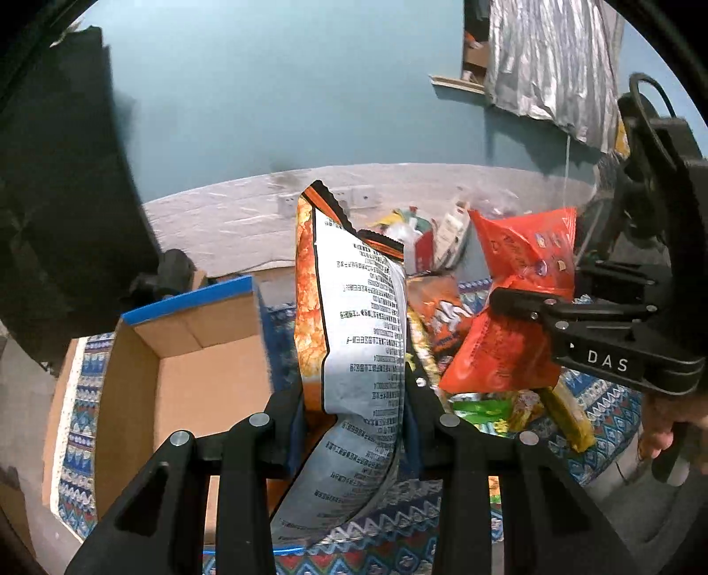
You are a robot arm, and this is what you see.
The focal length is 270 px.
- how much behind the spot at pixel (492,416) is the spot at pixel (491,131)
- 497 mm
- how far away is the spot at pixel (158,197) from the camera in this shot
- 722 mm
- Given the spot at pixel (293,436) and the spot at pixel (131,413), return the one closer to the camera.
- The spot at pixel (293,436)
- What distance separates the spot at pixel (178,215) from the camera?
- 794 mm
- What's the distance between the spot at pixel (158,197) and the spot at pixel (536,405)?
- 1130 mm
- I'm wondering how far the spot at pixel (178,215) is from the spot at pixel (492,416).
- 1039 mm
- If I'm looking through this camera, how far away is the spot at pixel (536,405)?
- 269 mm
